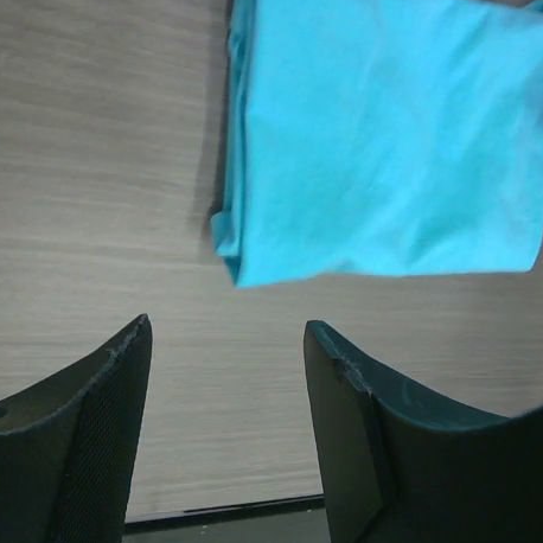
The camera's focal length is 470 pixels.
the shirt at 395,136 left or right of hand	Right
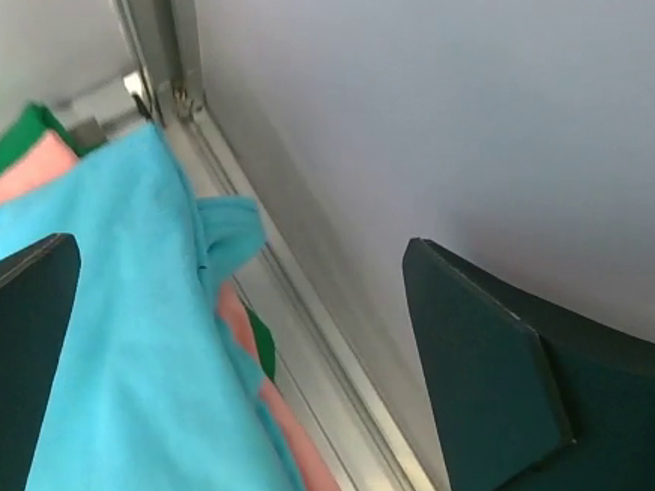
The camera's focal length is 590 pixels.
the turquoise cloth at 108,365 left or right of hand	Left
